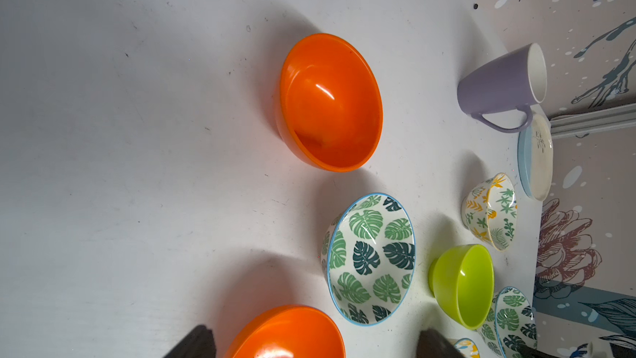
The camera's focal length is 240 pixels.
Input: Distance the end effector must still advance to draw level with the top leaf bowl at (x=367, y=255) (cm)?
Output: ~16.8 cm
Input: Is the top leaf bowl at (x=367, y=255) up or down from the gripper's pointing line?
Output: down
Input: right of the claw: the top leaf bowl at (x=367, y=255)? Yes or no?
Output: yes
